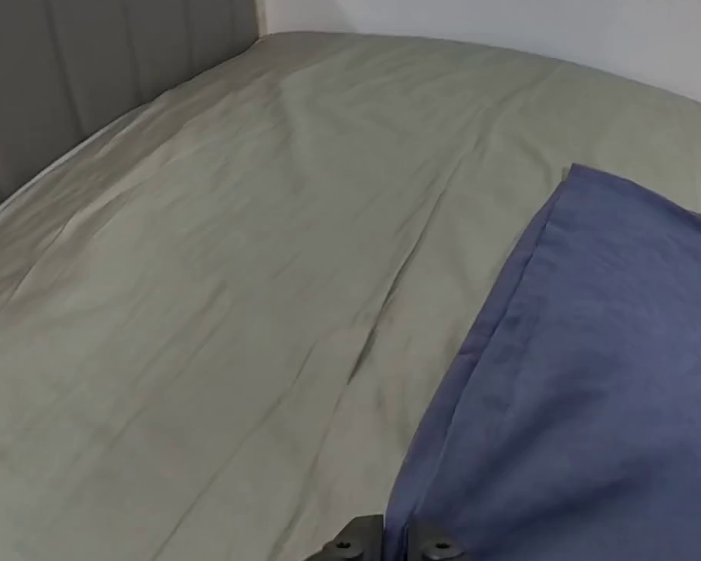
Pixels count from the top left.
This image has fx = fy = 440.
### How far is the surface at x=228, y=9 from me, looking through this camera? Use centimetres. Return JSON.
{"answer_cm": 82.5}

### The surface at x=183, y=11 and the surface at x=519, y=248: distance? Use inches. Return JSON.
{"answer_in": 29.6}

